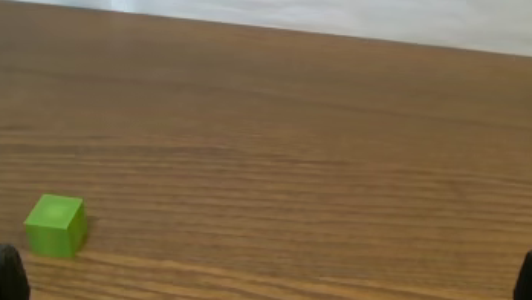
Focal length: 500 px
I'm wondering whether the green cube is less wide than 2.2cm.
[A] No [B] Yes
[A] No

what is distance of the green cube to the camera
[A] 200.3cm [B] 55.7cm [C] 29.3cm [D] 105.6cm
[C] 29.3cm

